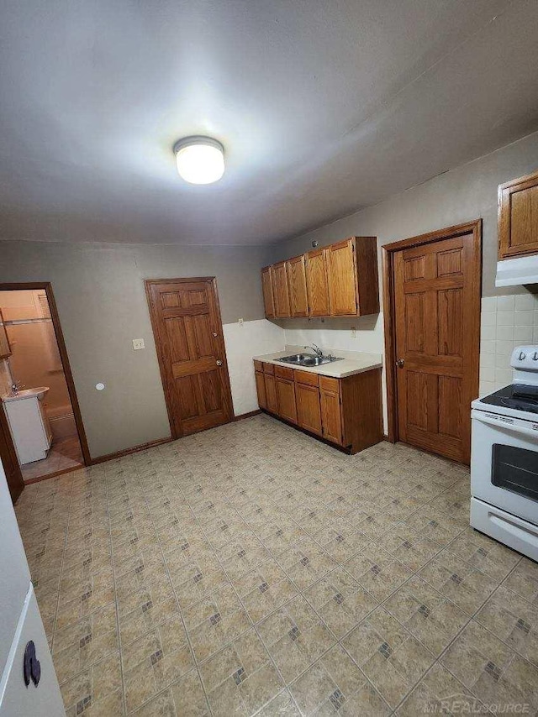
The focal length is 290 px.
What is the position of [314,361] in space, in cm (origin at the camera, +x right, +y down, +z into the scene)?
(61, 4, 389)

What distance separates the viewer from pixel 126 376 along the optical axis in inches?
142

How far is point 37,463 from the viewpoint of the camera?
368cm

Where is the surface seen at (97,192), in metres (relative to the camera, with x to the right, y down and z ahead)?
(-1.21, -1.18, 2.09)

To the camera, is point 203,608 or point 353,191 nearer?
point 203,608

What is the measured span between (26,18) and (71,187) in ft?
4.08

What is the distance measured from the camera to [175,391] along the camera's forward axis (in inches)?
154

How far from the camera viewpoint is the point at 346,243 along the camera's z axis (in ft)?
9.47

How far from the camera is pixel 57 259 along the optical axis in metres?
3.16

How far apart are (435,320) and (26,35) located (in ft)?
9.50

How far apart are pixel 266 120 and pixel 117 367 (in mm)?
3055

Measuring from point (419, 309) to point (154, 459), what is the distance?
3.28m

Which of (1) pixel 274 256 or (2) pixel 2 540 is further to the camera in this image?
(1) pixel 274 256

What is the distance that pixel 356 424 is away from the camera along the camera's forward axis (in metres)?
3.04

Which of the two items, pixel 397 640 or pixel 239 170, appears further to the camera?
pixel 239 170

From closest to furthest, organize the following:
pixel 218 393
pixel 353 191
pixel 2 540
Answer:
pixel 2 540 → pixel 353 191 → pixel 218 393

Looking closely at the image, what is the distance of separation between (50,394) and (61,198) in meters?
4.41

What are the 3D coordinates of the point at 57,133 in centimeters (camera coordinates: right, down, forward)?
(-102, -108, 142)

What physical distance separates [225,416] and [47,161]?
3356mm

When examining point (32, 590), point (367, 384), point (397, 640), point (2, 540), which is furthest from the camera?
point (367, 384)

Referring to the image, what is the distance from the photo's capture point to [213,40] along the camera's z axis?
102 centimetres

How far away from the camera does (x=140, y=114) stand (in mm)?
1339

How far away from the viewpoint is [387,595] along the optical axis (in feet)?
5.23
